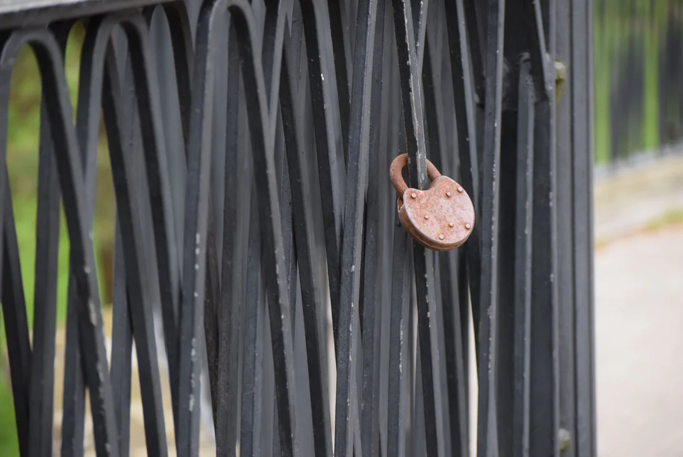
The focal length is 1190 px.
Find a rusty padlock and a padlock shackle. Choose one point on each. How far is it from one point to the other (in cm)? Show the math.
Rusty padlock: pixel (433, 208), depth ≈ 100.2 cm
Padlock shackle: pixel (399, 176), depth ≈ 100.0 cm
Offset across the image ≈ 4.0 cm
Depth offset = 100.2 - 100.0 = 0.2 cm
Distance = √(offset across the image² + depth offset²) = √(4.0² + 0.2²) = 4.0 cm
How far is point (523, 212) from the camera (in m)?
1.13
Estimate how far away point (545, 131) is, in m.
1.16
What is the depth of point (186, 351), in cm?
88.4
